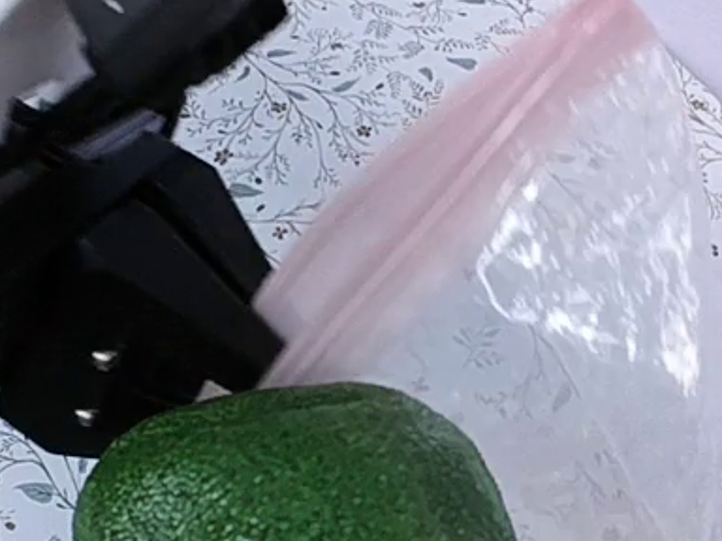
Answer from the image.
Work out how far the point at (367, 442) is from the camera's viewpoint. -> The point at (367, 442) sits about 7.0 centimeters away.
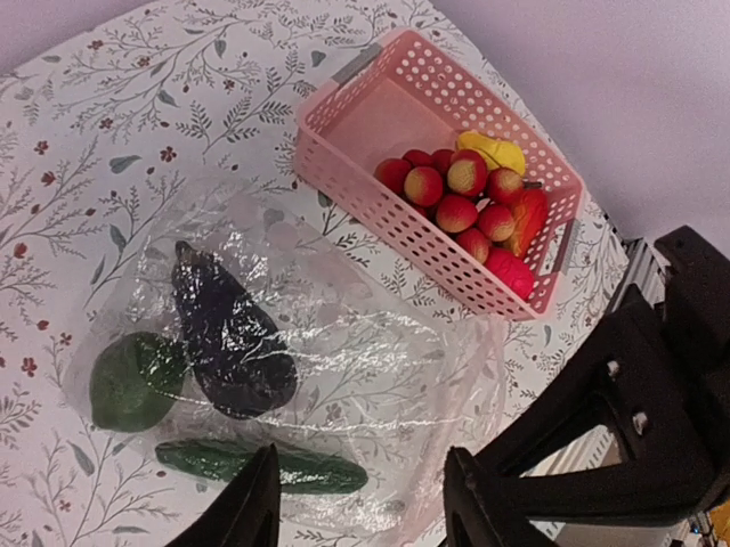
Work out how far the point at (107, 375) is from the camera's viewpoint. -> The point at (107, 375) sits about 23.0 centimeters away.
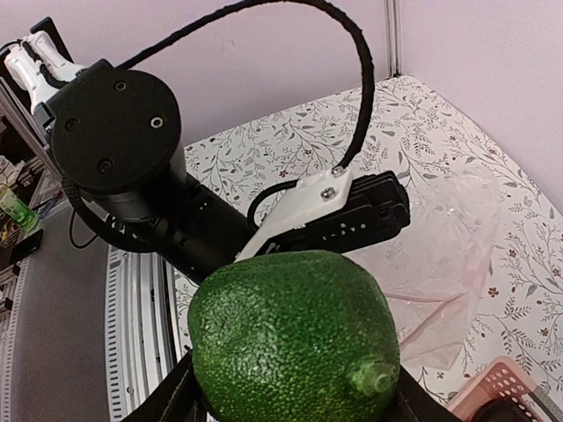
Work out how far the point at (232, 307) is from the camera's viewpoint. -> The point at (232, 307) sits about 7.0 centimeters away.
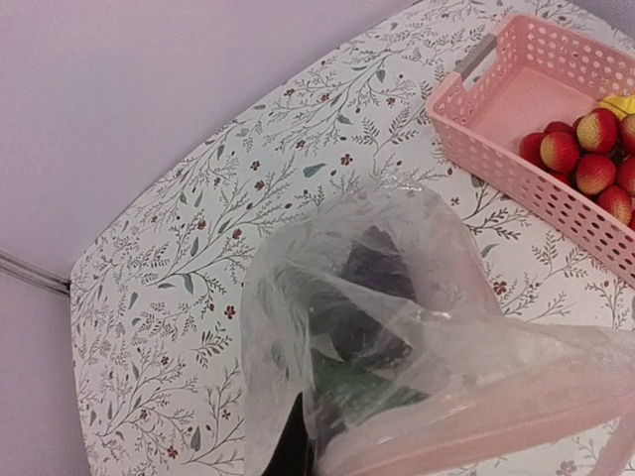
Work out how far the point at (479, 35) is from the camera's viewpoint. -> The point at (479, 35) sits about 41.2 centimeters away.
